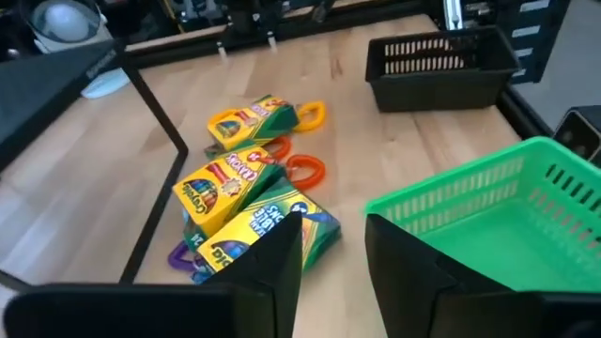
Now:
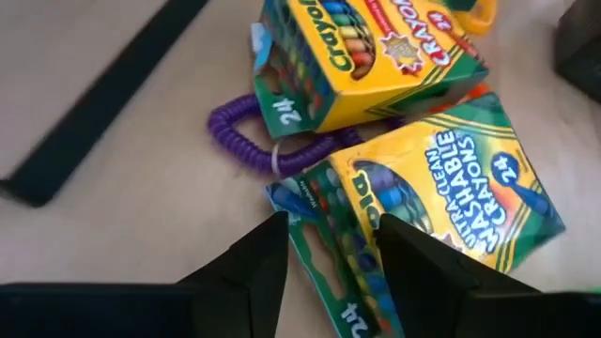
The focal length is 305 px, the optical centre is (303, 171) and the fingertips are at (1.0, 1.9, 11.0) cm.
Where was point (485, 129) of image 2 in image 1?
[281, 197]
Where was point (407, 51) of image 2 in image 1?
[233, 184]
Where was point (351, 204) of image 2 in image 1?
[209, 264]
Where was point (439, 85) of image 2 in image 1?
[255, 189]
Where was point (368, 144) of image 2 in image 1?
[216, 234]
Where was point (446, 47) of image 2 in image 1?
[256, 168]
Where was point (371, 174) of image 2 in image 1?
[223, 246]
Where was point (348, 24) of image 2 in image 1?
[205, 189]
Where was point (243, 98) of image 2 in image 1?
[180, 243]
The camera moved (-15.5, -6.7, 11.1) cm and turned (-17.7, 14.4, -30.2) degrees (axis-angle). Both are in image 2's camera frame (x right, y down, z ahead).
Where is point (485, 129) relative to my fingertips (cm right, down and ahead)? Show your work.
Match in image 1: (281, 197)
Lens distortion: small
With the camera's turn undone = (281, 197) rotated by (17.7, -14.4, 30.2) degrees = (217, 67)
Parallax in x = 217 - 485 = -268 px
Pixels from centre = 217 - 303 = -86 px
Depth = (focal length * move right - pixels from centre * move ahead) / parallax = (305 * (-15.5) - (-86) * 11.1) / (-268) = (-4727.5 - (-954.6)) / (-268) = -3772.9 / (-268) = 14.1 cm
Right of the camera = (x - centre x) * depth / focal length = (485 - 303) * 14.1 / 305 = 8.4 cm
Down from the camera = (y - centre y) * depth / focal length = (129 - 171) * 14.1 / 305 = -1.9 cm
From the fingertips = (right, down, depth) - fingertips = (8.4, -1.9, 14.1) - (1.0, 1.9, 11.0) = (7.4, -3.8, 3.1) cm
Between the fingers? no
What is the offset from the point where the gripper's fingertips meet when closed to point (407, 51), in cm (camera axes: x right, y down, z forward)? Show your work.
Match in image 1: (233, 184)
Lens distortion: small
With the camera's turn undone = (233, 184) rotated by (17.7, -14.4, 30.2) degrees = (172, 22)
Parallax in x = 172 - 407 = -235 px
Pixels from centre = 172 - 303 = -131 px
Depth = (focal length * move right - pixels from centre * move ahead) / parallax = (305 * (-15.5) - (-131) * 11.1) / (-235) = (-4727.5 - (-1454.1)) / (-235) = -3273.4 / (-235) = 13.9 cm
Right of the camera = (x - centre x) * depth / focal length = (407 - 303) * 13.9 / 305 = 4.7 cm
Down from the camera = (y - centre y) * depth / focal length = (51 - 171) * 13.9 / 305 = -5.5 cm
From the fingertips = (right, down, depth) - fingertips = (4.7, -5.5, 13.9) - (1.0, 1.9, 11.0) = (3.7, -7.4, 2.9) cm
Between the fingers? no
